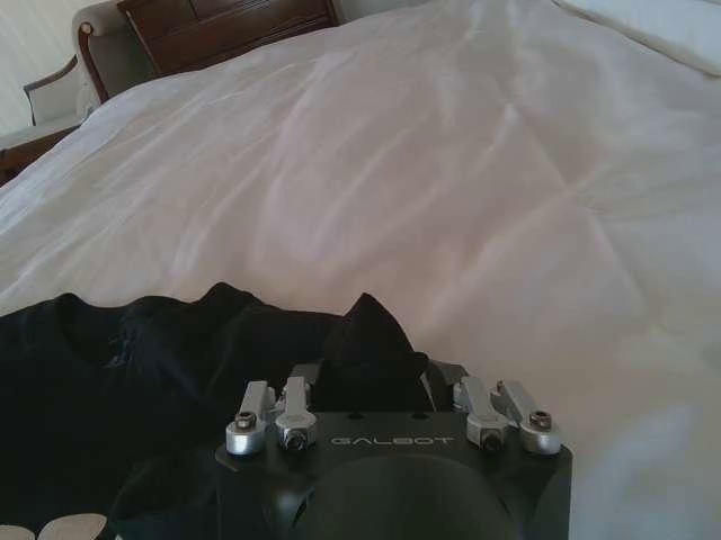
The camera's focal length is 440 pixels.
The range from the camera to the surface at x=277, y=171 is 46 cm.
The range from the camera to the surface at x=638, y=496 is 15 cm.
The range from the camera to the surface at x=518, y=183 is 32 cm.
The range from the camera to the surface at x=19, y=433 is 28 cm.
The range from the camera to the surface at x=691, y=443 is 16 cm.
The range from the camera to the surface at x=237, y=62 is 103 cm.
